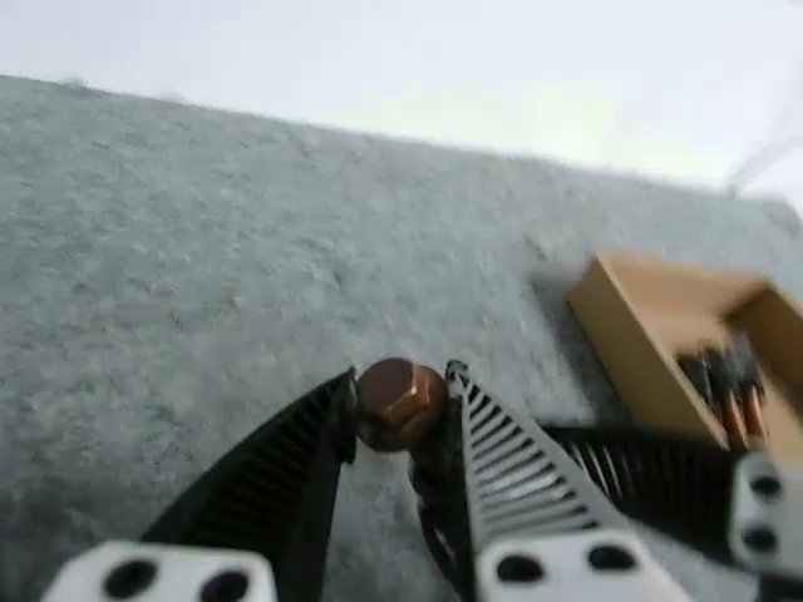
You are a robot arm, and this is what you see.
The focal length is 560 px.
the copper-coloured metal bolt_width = 0.02 m.
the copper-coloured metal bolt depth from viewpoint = 0.12 m.
